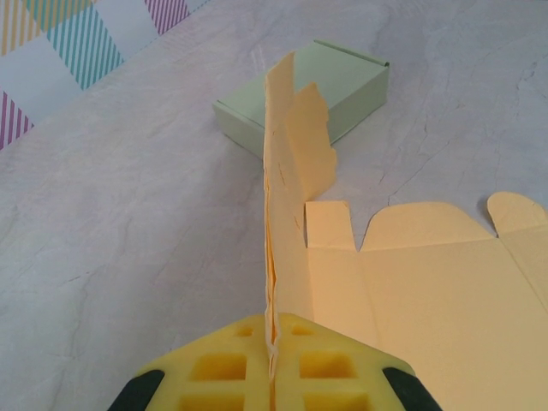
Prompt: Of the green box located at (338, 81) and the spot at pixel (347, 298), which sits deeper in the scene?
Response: the green box located at (338, 81)

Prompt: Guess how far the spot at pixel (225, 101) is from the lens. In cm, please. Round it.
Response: 34 cm

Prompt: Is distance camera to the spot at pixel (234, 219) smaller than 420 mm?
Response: yep

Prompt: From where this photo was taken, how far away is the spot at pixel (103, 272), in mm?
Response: 281 mm

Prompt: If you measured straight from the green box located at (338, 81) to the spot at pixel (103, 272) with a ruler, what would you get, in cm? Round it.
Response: 28 cm

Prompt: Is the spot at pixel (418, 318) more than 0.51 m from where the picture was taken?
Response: nope

